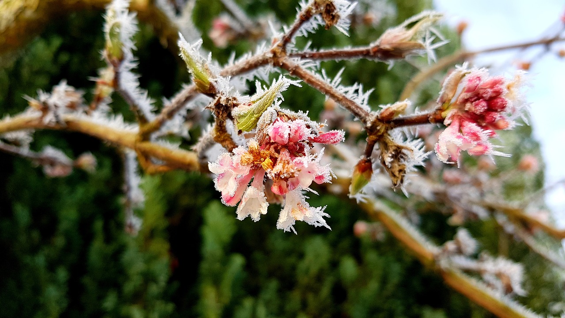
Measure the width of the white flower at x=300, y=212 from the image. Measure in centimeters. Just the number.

1.3

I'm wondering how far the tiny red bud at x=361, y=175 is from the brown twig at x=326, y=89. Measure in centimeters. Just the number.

3.1

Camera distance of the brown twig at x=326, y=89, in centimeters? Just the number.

14.2

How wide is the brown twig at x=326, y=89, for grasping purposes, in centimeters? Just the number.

0.4

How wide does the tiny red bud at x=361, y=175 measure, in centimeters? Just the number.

0.6

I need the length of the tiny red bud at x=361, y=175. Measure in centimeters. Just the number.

1.3

